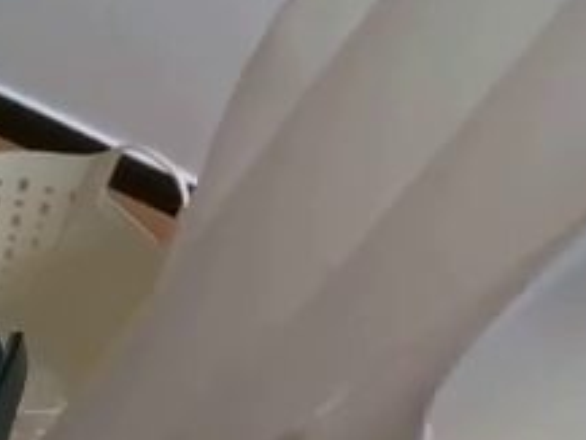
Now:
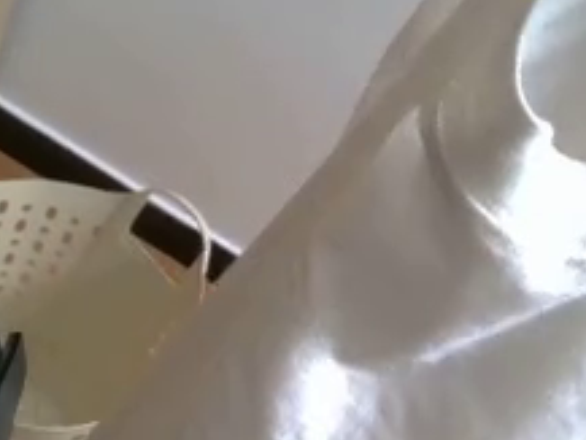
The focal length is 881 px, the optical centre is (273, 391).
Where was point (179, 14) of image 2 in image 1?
out of view
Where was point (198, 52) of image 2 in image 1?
out of view
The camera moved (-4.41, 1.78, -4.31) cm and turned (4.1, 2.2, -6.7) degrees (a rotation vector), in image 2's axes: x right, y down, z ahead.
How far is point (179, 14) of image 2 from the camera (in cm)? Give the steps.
Same point in image 1: out of view, so can't triangulate
Depth ≈ 138.6 cm
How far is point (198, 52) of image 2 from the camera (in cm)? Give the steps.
Same point in image 1: out of view, so can't triangulate
Depth ≈ 142.5 cm
